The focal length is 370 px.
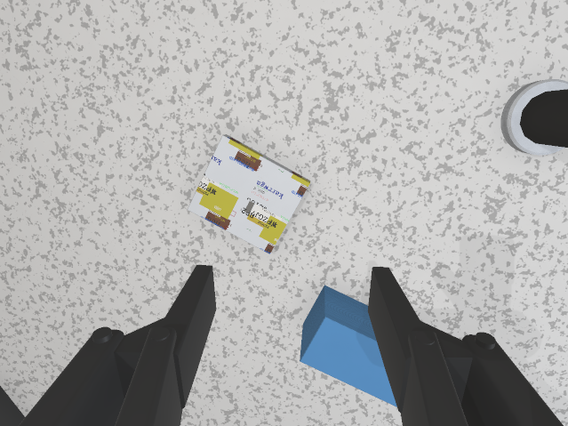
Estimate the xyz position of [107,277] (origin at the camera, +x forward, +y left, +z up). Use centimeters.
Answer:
(58.4, 27.9, -10.2)

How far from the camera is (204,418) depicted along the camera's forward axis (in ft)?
2.078

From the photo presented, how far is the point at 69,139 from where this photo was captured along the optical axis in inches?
20.97

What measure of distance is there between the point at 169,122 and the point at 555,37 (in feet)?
1.630

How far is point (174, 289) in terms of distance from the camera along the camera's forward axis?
57.7 cm

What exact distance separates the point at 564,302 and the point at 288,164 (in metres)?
0.436

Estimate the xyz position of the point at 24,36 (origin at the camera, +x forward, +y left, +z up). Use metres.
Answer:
(0.503, 0.353, 0.240)

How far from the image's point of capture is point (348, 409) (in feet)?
1.971

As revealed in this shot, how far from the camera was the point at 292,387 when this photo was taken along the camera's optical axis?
0.601m

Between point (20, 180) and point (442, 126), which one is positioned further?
point (20, 180)

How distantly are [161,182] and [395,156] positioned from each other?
33.1 centimetres

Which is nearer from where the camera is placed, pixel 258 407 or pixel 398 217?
pixel 398 217

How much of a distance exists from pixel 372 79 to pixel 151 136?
311mm

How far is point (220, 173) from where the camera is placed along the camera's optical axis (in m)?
0.500

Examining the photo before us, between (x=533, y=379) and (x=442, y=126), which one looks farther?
(x=533, y=379)

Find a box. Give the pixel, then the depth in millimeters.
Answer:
[344, 344], 468 millimeters

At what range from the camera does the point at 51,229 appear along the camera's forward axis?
0.572m

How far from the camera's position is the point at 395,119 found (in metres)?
0.483
